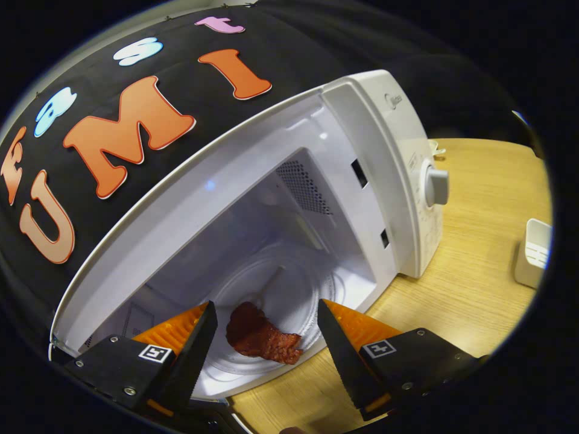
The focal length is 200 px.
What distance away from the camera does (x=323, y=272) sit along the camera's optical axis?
0.776 ft

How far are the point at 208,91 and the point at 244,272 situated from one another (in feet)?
1.880

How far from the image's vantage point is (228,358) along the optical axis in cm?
17.7

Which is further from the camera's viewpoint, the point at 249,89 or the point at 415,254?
the point at 249,89

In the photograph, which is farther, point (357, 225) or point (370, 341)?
point (357, 225)

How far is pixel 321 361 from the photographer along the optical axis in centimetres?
17.2

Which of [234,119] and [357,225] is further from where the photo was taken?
[234,119]

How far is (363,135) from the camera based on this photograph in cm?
11.5

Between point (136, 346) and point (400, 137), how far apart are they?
0.656 feet

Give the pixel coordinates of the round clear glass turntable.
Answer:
(287, 289)

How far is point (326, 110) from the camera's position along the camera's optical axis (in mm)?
108

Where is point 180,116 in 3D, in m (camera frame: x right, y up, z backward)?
(-0.286, 0.328, -0.416)

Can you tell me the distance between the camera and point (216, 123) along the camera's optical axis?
472mm

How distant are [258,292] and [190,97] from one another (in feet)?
1.934

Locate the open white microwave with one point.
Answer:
(293, 199)

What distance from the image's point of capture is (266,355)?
0.530 feet

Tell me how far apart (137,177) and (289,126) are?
49.6 centimetres

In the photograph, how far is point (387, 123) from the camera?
0.325 ft

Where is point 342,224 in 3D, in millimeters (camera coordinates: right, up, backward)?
(44, -7, -159)
